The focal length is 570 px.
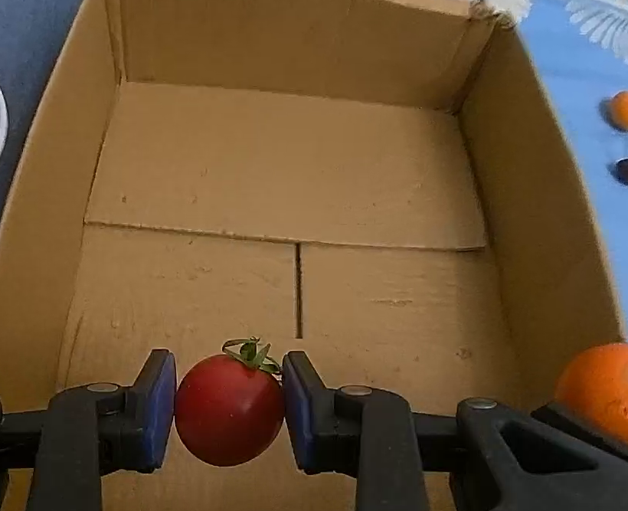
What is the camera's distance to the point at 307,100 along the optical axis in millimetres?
413

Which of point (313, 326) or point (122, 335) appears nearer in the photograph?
point (122, 335)

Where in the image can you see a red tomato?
(229, 421)

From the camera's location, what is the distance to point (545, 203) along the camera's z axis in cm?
31.1

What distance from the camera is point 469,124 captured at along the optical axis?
40.7 centimetres

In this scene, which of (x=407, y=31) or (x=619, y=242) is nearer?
(x=407, y=31)

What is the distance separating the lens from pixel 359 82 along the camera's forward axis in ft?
1.330

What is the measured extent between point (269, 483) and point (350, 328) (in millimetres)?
101

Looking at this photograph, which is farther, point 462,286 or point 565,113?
point 565,113

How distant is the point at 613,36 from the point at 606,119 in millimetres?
167

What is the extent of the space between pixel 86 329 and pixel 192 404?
188 millimetres

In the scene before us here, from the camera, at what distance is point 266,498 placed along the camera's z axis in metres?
0.271

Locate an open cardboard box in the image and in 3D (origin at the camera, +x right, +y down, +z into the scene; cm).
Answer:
(516,144), at (13.1, -6.9, 34.4)

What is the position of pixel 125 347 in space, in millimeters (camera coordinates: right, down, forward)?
(-102, 51, 298)

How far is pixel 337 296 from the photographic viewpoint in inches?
13.37

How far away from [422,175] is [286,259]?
0.392ft

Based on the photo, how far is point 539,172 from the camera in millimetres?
318

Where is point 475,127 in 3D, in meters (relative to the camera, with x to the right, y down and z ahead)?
(0.120, -0.092, 0.401)

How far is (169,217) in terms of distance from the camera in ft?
1.128
